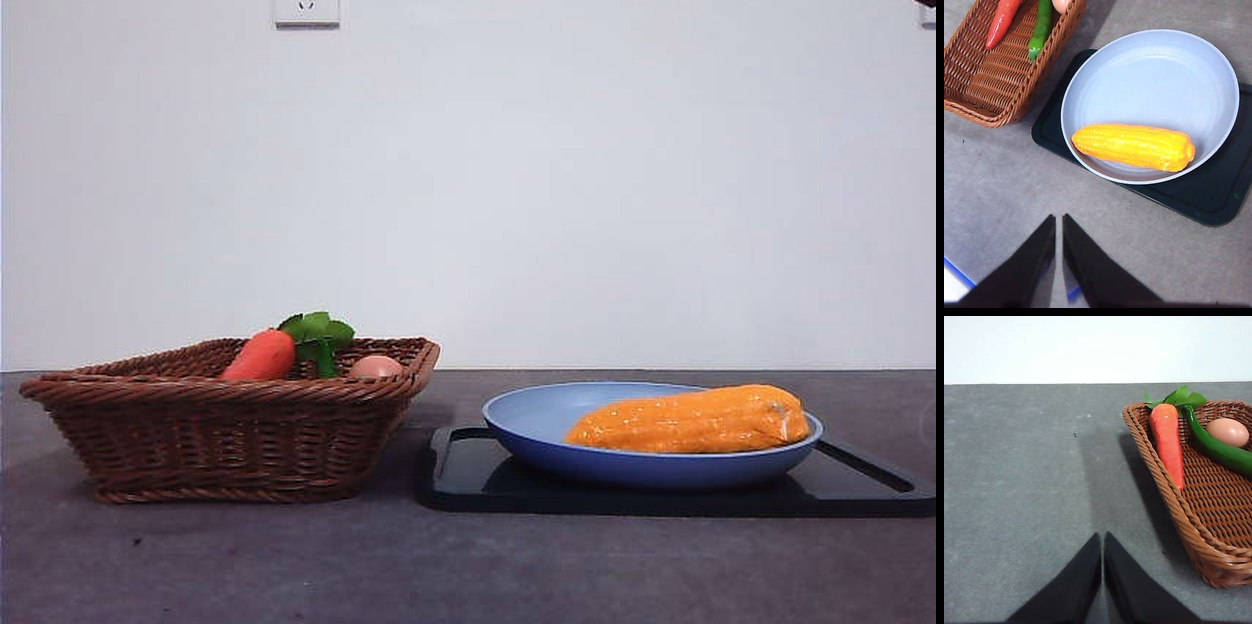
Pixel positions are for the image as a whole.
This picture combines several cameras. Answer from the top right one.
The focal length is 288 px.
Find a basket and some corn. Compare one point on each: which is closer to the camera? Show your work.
Basket: pixel (1000, 77), depth ≈ 46.2 cm
Corn: pixel (1132, 146), depth ≈ 30.4 cm
Compare the depths: 30.4 < 46.2
Answer: corn
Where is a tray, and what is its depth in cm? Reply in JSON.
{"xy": [1220, 199], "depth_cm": 29.0}
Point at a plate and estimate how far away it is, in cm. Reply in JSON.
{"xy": [1154, 70], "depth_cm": 36.6}
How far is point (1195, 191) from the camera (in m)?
0.302
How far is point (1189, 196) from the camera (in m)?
0.303
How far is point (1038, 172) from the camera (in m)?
0.389
